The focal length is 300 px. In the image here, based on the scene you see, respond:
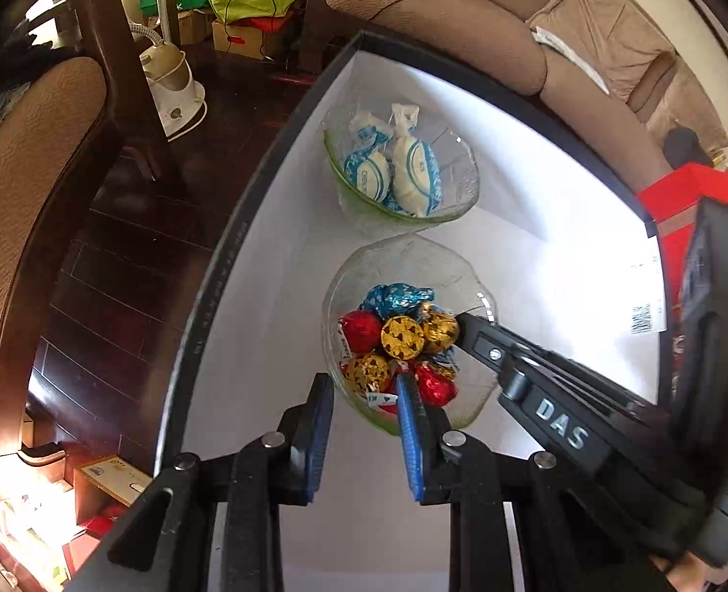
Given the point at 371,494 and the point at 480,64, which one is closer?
the point at 371,494

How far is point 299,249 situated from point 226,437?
0.129 m

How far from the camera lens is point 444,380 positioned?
127mm

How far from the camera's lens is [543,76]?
517mm

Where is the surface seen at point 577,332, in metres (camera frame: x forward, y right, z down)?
(0.242, 0.212, 0.034)

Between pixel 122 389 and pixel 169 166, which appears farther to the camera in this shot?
pixel 169 166

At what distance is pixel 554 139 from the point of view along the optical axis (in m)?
0.155

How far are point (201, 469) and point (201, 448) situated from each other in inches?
1.20

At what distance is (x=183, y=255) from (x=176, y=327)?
0.509 feet

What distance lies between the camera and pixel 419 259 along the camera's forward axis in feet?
0.434

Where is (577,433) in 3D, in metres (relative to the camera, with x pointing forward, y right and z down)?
(0.056, 0.054, 0.034)

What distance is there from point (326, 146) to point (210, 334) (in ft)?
0.356

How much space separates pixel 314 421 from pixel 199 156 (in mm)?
777

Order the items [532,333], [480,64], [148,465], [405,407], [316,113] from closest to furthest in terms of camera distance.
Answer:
1. [405,407]
2. [316,113]
3. [532,333]
4. [148,465]
5. [480,64]

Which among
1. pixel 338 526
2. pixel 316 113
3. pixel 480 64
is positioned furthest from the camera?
pixel 480 64

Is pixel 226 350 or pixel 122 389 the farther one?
pixel 122 389

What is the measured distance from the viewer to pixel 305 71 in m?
0.772

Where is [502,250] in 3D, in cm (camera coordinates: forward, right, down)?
(24.5, 12.2, -4.1)

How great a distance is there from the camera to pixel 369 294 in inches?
5.14

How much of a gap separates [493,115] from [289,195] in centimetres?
14.2

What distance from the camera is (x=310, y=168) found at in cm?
14.2

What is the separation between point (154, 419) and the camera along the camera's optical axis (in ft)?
1.504

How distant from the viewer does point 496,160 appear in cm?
19.4
